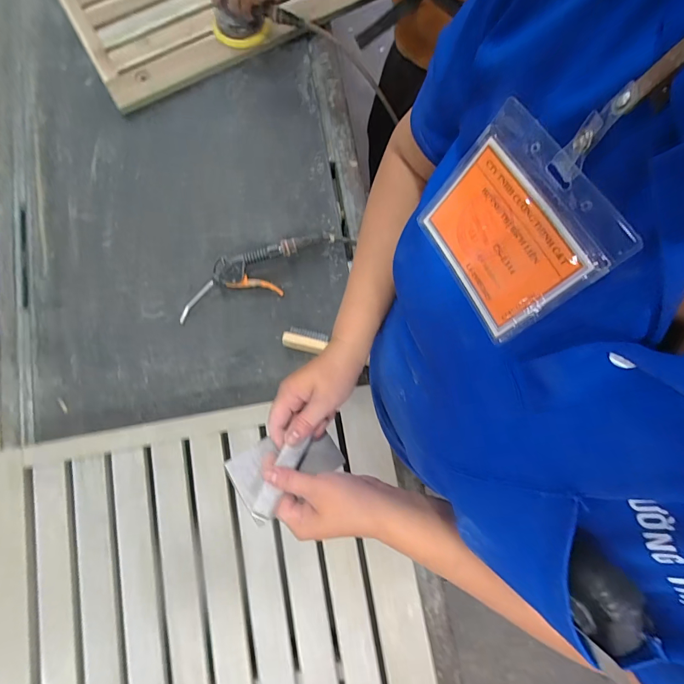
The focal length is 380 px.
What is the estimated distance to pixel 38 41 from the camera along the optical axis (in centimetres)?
86.4

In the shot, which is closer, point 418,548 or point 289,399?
point 418,548

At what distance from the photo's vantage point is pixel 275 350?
0.689m

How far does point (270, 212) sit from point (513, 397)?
0.649 m

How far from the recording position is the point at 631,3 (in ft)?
0.509

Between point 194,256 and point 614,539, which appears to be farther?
point 194,256

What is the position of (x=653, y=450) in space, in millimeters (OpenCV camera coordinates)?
(133, 46, 164)

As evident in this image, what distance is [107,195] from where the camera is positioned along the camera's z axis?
74.7 cm

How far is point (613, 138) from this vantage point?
0.157 m

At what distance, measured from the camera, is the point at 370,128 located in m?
0.963

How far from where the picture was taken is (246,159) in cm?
76.6

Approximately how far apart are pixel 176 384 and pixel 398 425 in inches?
18.56

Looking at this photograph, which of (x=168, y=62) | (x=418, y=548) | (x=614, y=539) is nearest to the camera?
(x=614, y=539)

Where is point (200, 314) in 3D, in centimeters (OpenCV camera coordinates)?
(-25.9, -5.0, 69.9)

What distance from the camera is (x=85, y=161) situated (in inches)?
30.02

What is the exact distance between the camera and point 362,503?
342mm

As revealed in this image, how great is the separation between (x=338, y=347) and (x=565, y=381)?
23.2 centimetres

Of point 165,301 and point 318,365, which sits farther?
point 165,301

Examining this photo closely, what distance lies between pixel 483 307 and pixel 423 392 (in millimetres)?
94

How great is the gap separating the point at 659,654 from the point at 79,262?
89.0 cm

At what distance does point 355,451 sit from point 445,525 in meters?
0.247

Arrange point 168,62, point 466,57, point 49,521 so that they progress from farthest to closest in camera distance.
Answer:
1. point 168,62
2. point 49,521
3. point 466,57

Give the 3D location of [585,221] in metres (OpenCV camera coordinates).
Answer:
(0.112, -0.056, 0.176)
